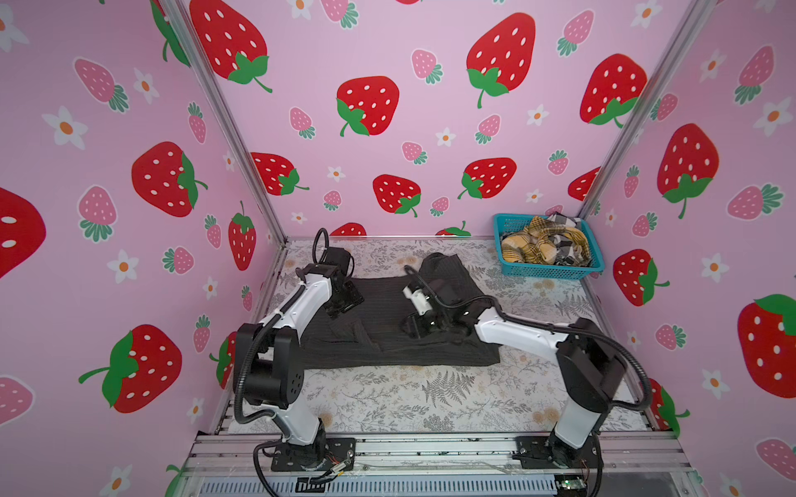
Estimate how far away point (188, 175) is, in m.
0.756
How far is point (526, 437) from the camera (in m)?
0.774
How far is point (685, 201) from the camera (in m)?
0.742
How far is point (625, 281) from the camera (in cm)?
95.5
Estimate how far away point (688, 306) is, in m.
0.611
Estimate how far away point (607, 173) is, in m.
1.017
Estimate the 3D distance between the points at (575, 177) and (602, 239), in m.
0.242
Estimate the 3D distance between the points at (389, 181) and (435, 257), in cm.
32.4
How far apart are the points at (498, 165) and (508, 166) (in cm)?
3.9
